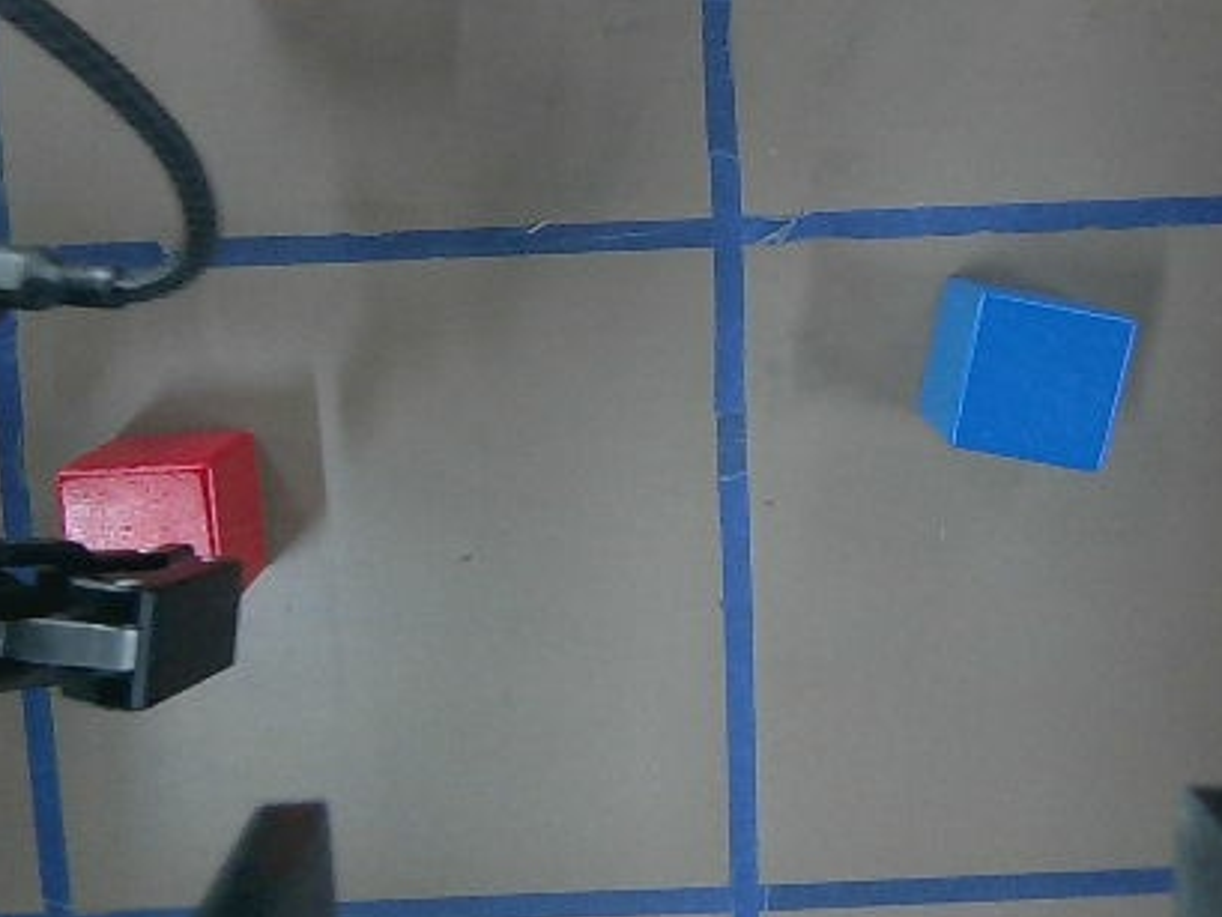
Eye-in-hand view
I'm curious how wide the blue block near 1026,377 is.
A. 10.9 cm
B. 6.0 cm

B

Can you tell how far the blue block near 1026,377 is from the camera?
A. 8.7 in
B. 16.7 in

B

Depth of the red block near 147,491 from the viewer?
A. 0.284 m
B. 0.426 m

B

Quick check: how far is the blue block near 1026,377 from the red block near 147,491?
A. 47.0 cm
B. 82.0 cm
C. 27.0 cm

C

